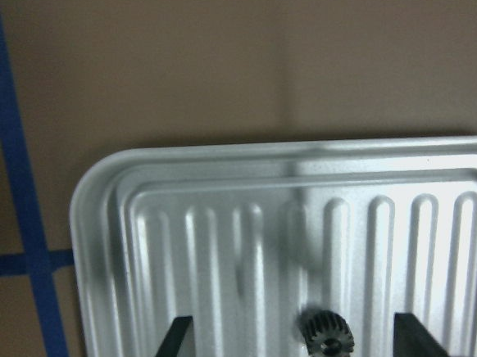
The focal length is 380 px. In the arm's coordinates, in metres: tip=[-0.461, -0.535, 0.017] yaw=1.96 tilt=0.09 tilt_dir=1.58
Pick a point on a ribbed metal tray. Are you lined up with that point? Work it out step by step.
Ribbed metal tray: pixel (238, 237)
Going straight down, the gripper lands at: (285, 307)
Offset right in the image ≈ -0.021 m
Offset up in the image ≈ 0.036 m
Image right, in the arm's axes = (cos(yaw), sin(yaw)) = (cos(1.96), sin(1.96)) = (-0.379, 0.925)
Image up, in the arm's axes = (-sin(yaw), cos(yaw)) = (-0.925, -0.379)
Move = offset right × image right + offset up × image up = -0.021 × (-0.379, 0.925) + 0.036 × (-0.925, -0.379) = (-0.025, -0.033) m
Goal = tip + move = (-0.461, -0.535) + (-0.025, -0.033) = (-0.486, -0.568) m
Length of the move = √((-0.025)² + (-0.033)²) = 0.041 m
Lined up (within 0.02 m)? 0.041 ≥ 0.02, so no
